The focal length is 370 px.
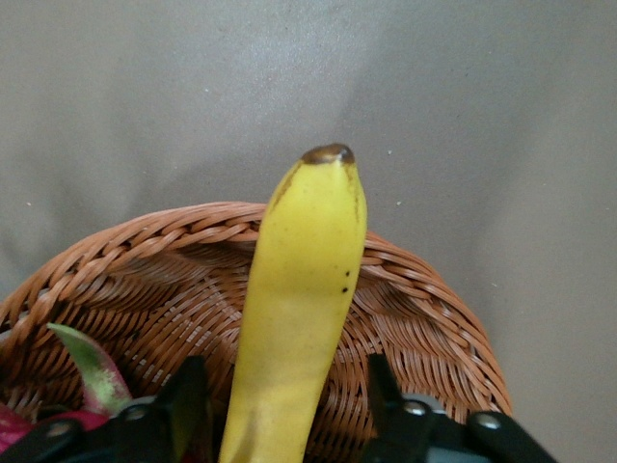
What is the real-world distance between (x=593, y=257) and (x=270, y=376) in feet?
0.709

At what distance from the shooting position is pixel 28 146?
0.631 feet

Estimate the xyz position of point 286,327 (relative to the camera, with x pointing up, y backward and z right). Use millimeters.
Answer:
(-29, -115, -7)

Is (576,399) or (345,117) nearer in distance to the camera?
(345,117)

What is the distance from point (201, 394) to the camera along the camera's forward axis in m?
0.148

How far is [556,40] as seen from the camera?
0.688 feet

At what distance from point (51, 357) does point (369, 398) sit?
13.6 cm

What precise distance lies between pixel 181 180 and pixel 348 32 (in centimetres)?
12.0

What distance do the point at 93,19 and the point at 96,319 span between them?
0.150 meters

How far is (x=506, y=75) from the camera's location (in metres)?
0.210

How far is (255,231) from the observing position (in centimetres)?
14.2

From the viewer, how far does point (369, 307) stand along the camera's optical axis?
194 millimetres

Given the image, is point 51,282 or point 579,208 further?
point 579,208

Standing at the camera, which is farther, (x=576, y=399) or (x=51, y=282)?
(x=576, y=399)

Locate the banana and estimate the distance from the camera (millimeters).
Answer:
(298, 327), 115 millimeters

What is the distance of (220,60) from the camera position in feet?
0.642

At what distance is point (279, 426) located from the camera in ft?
0.438

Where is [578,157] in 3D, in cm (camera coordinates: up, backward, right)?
(4.5, -21.9, 15.9)
